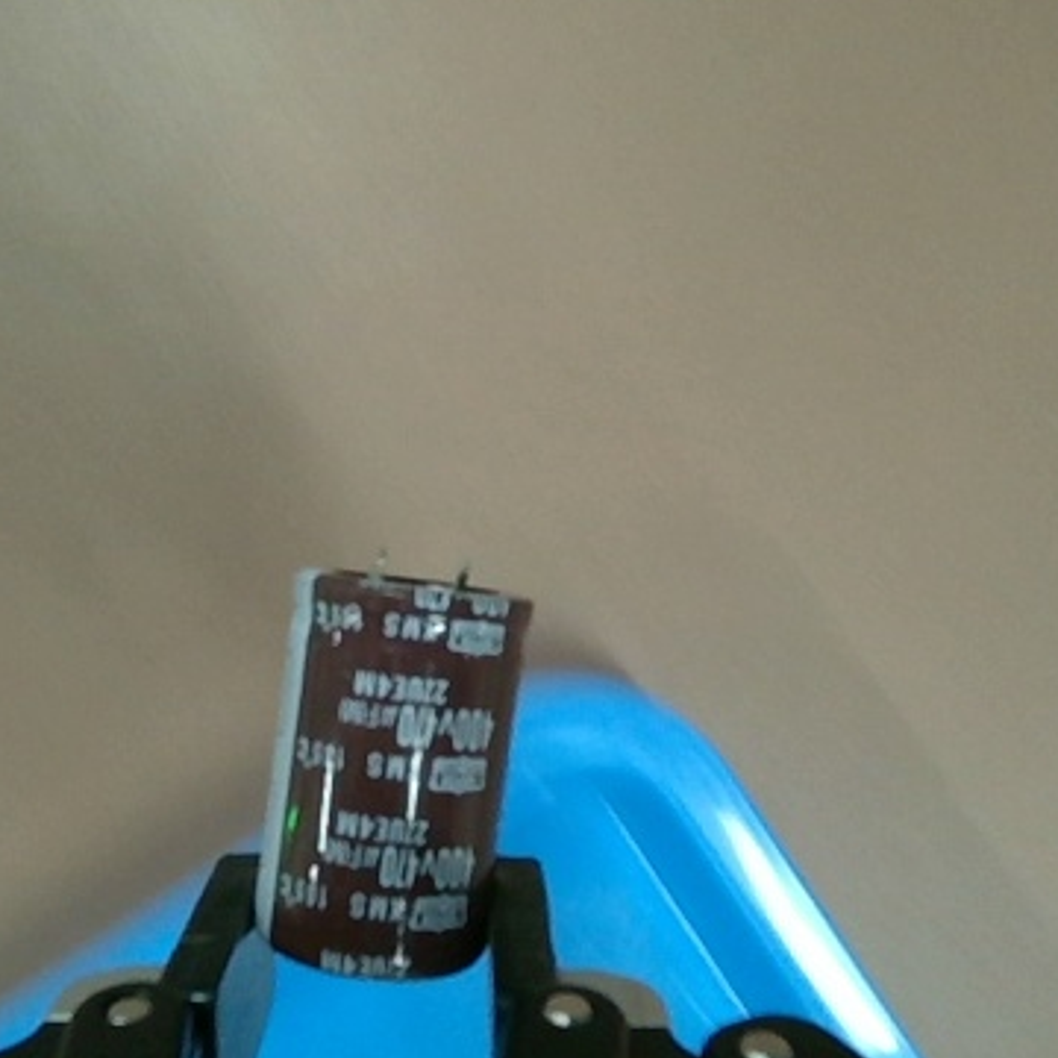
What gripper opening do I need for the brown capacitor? about 2.8 centimetres
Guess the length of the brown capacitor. about 4.7 centimetres
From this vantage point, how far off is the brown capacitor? about 13.4 centimetres
